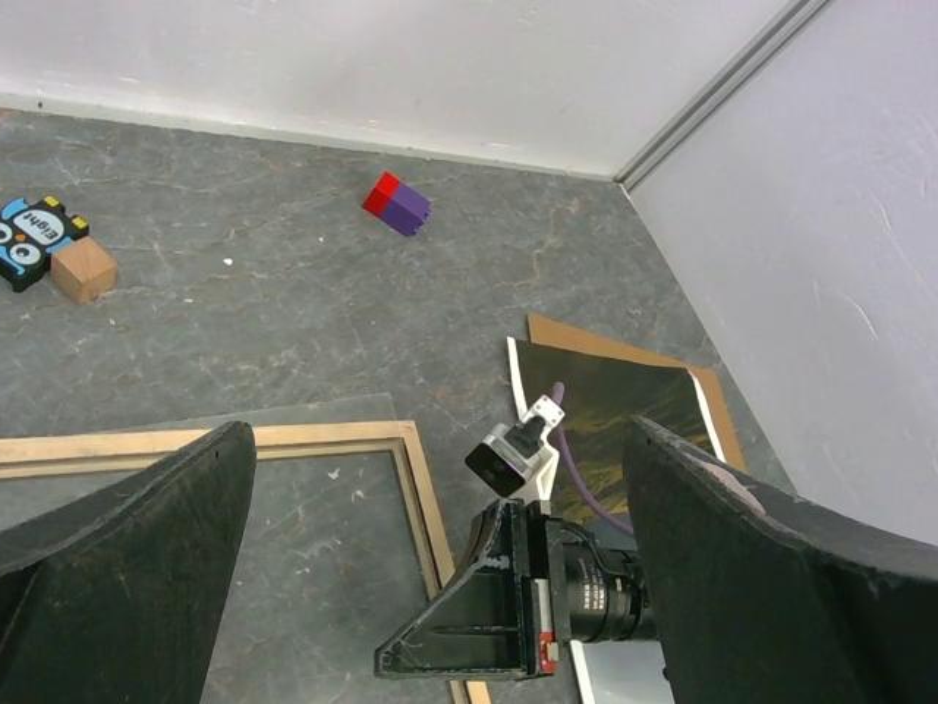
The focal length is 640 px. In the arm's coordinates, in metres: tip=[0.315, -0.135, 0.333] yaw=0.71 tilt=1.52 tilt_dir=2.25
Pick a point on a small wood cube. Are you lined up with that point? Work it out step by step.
Small wood cube: at (84, 272)
Spot straight below the gripper: (187, 664)
Gap right in the picture ≈ -0.127 m
Gap up in the picture ≈ 0.232 m
Picture right, in the arm's axes = (cos(yaw), sin(yaw)) = (cos(0.71), sin(0.71)) = (0.758, 0.652)
Picture up, in the arm's axes = (-sin(yaw), cos(yaw)) = (-0.652, 0.758)
Move = gap right * picture right + gap up * picture up = -0.127 * (0.758, 0.652) + 0.232 * (-0.652, 0.758) = (-0.248, 0.093) m
New position = tip + move = (0.315, -0.135) + (-0.248, 0.093) = (0.067, -0.042) m
Distance to move = sqrt((-0.248)^2 + 0.093^2) = 0.265 m
Lined up (within 0.02 m)? 0.265 >= 0.02, so no
